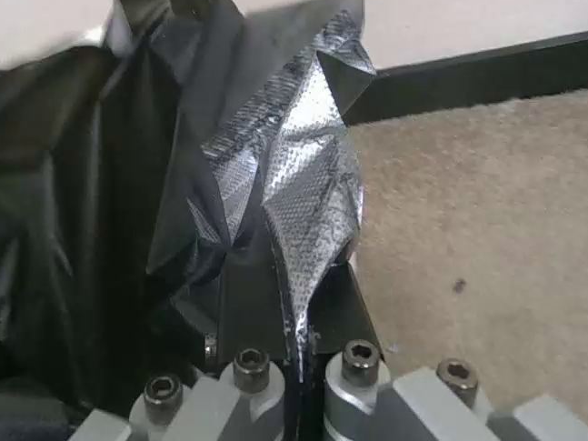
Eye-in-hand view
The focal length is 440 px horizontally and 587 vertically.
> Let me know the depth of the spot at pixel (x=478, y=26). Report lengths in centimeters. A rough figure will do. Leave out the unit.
56
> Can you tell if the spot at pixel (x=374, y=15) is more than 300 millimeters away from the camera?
Yes
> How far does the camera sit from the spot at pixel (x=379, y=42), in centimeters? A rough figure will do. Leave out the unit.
56
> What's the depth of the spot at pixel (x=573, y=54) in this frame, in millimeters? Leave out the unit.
544
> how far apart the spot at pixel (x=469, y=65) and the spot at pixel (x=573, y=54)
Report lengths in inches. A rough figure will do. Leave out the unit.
4
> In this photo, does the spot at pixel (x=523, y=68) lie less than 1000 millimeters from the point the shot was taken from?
Yes
